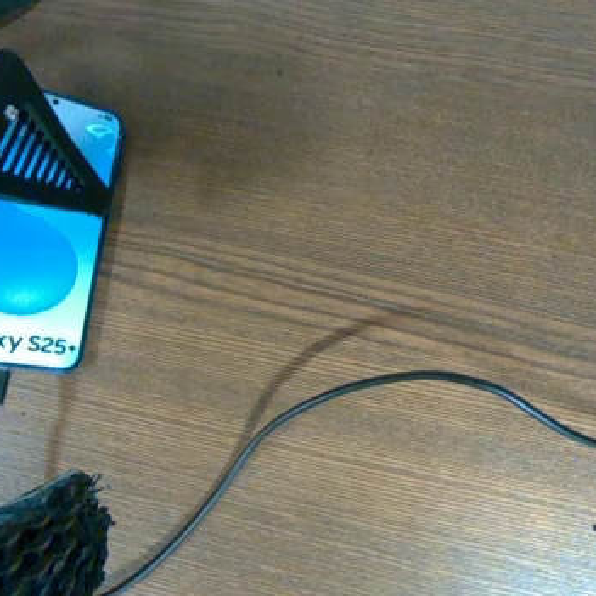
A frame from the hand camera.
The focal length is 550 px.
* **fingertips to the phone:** 29.2 cm.
